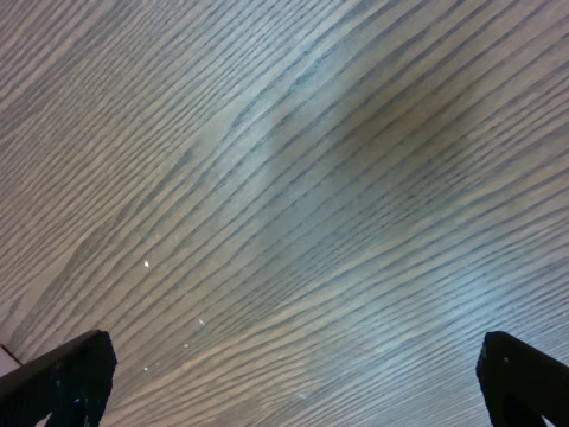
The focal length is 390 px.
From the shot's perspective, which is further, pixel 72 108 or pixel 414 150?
pixel 72 108

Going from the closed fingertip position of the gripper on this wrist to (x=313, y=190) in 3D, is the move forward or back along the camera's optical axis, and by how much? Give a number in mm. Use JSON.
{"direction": "forward", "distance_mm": 143}

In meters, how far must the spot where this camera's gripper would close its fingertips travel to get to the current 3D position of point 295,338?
0.19

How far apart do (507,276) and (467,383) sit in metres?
0.09

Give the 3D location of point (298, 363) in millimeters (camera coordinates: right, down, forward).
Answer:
(10, 111, 284)

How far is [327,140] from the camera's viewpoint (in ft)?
0.74

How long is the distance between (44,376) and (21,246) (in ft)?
0.85

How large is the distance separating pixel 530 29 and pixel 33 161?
309 millimetres

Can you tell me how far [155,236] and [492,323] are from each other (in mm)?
233

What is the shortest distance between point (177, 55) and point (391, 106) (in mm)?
127

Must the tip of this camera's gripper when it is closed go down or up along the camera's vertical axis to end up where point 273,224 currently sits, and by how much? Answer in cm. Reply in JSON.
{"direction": "up", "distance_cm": 2.7}

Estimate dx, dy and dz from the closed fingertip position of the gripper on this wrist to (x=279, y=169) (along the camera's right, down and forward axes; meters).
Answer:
(-0.004, -0.062, 0.141)

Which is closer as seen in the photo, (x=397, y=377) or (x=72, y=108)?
(x=72, y=108)

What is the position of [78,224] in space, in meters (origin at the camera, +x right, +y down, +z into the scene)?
(-0.145, 0.008, 0.272)

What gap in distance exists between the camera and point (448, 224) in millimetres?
232

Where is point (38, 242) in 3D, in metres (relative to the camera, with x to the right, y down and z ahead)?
(-0.180, 0.021, 0.282)

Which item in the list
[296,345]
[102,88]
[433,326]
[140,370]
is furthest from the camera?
[140,370]

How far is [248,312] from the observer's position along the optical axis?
27.5cm

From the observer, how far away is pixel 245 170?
0.786ft

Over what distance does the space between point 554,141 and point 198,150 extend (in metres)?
0.20

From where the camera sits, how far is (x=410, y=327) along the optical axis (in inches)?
10.23

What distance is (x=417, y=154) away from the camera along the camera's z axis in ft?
0.72

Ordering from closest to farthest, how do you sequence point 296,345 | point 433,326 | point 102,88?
point 102,88 → point 433,326 → point 296,345

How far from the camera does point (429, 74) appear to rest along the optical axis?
8.11 inches

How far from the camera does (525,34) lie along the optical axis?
0.19 m

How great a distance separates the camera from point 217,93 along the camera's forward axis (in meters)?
0.23

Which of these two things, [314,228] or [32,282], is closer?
[314,228]
